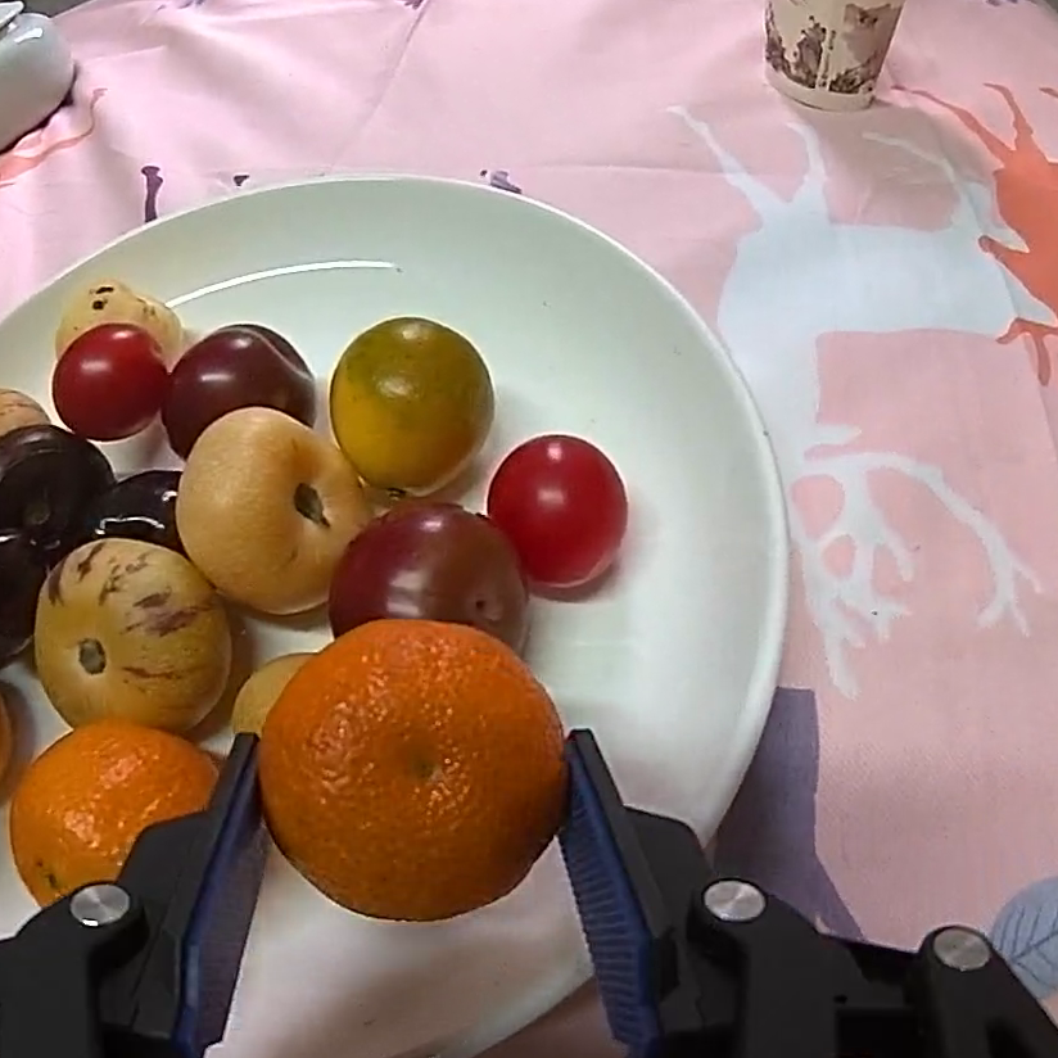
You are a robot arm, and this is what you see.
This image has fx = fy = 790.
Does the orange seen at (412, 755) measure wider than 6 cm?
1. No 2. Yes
1. No

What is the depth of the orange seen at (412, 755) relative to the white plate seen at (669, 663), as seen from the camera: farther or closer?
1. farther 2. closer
2. closer

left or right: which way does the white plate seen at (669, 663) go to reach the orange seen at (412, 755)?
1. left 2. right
1. left

